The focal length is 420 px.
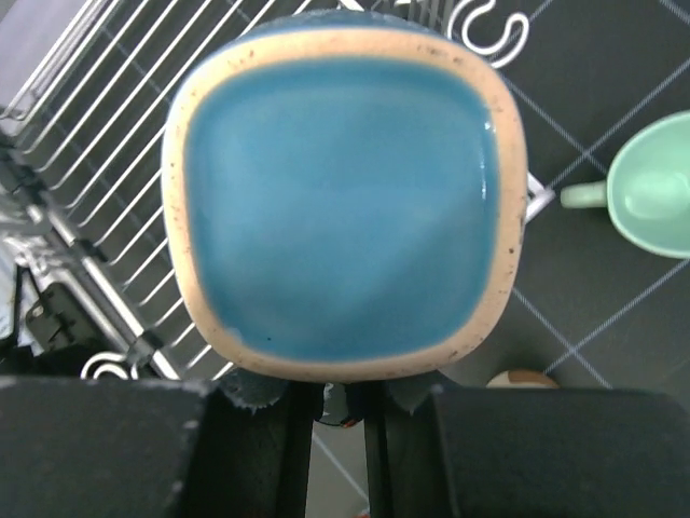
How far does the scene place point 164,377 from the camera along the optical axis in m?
0.344

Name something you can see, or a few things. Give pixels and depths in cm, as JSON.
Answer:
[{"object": "blue mug", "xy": [343, 189], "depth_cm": 6.7}, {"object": "mint green mug", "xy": [650, 201], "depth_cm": 29.6}]

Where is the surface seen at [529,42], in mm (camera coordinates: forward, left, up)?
(322, -141, 166)

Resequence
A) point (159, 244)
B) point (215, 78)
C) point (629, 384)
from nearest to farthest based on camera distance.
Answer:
point (215, 78) < point (629, 384) < point (159, 244)

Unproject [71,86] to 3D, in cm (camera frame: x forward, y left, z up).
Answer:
(43.5, 28.7, 17.9)

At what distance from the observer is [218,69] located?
0.202ft

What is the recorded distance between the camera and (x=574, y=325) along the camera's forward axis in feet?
1.056

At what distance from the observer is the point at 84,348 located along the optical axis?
1.370ft

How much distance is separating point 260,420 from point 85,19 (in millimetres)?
514

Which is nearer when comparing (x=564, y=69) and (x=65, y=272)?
(x=564, y=69)

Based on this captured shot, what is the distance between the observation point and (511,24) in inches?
12.76

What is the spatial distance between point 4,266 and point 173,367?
0.259 metres

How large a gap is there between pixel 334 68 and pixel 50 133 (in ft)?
1.663

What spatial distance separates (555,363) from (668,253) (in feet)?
0.387

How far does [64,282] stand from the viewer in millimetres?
442

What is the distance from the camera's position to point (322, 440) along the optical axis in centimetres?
38.1

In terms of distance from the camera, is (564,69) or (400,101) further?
(564,69)

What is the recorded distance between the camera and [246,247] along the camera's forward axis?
0.070 meters
